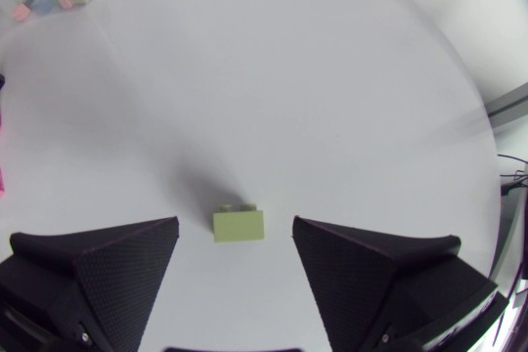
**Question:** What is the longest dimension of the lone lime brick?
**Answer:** I make the lone lime brick about 3.1 cm.

